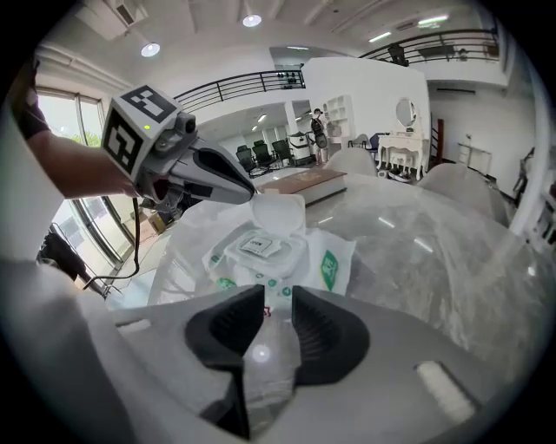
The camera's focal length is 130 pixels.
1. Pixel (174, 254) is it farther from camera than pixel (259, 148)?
no
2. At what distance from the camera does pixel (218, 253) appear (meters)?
approx. 0.17 meters
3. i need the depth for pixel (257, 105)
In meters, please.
approx. 3.71 meters
